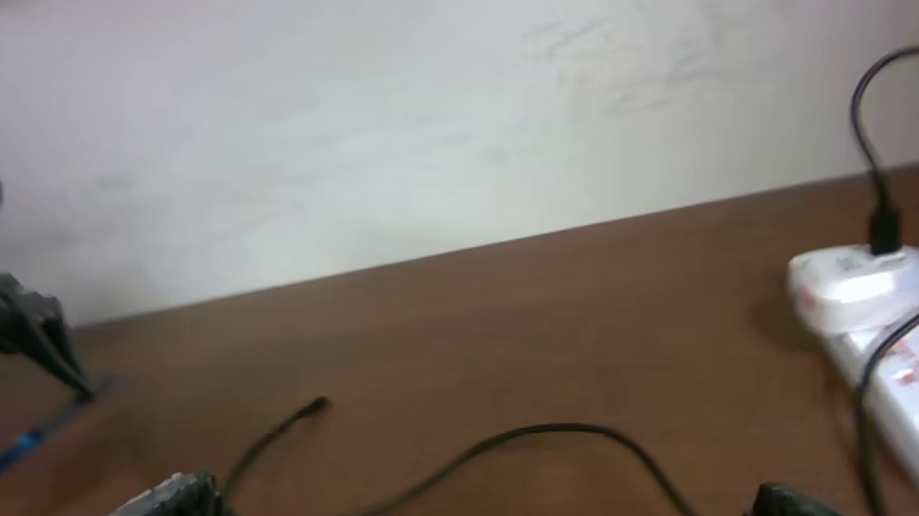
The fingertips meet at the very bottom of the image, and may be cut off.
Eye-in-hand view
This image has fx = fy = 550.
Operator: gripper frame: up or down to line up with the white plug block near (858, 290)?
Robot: down
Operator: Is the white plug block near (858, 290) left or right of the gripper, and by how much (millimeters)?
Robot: 205 millimeters to the right
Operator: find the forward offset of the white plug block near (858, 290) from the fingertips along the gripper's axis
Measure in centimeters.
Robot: 21.1 centimeters
